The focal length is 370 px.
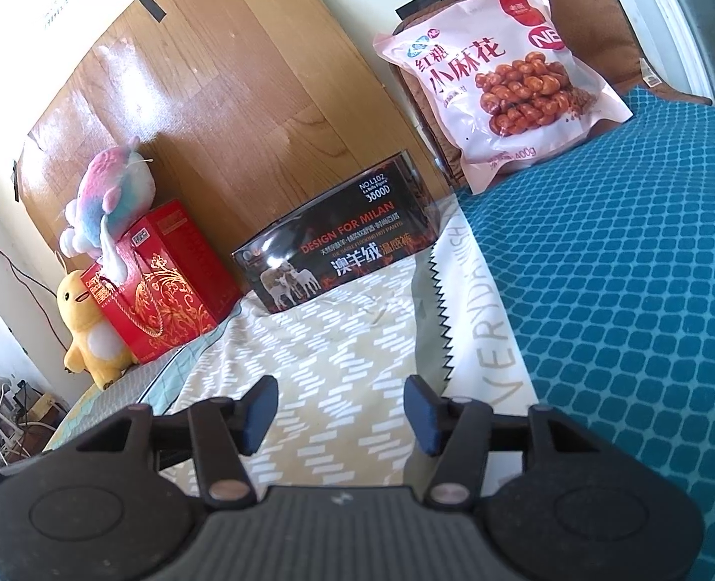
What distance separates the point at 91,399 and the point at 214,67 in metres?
0.600

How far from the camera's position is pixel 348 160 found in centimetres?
48.7

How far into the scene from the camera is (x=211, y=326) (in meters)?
0.503

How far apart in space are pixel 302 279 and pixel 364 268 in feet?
0.214

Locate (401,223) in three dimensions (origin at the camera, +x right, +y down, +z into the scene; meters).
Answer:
(0.039, -0.058, 0.322)

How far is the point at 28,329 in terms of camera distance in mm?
615

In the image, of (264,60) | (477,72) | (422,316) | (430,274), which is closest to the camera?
(422,316)

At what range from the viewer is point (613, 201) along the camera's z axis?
19.8cm

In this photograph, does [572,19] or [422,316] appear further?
[572,19]

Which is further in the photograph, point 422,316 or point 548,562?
point 422,316

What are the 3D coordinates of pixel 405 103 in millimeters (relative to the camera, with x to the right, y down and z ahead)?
(64, -243, 442)

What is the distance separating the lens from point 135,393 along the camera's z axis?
16.29 inches

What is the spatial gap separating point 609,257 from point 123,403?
0.532 m

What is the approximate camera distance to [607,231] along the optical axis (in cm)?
18.3

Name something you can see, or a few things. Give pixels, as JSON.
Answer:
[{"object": "brown cushion", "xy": [593, 19]}]

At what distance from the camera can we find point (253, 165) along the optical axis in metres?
0.493

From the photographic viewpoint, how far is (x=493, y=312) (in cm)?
18.2

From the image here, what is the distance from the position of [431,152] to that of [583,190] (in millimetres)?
267
